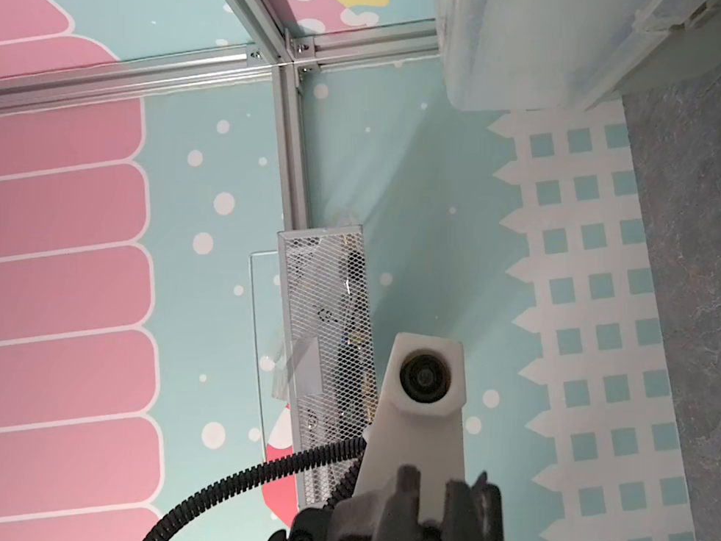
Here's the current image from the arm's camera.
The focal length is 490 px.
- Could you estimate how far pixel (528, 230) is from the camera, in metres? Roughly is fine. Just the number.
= 0.63
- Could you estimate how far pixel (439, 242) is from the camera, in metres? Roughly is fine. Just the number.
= 0.65
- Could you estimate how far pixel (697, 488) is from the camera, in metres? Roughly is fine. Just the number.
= 0.48
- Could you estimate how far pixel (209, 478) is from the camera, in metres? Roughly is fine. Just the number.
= 0.68
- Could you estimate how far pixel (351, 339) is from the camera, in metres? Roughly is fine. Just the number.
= 0.51
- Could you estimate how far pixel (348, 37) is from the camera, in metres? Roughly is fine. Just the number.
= 0.66
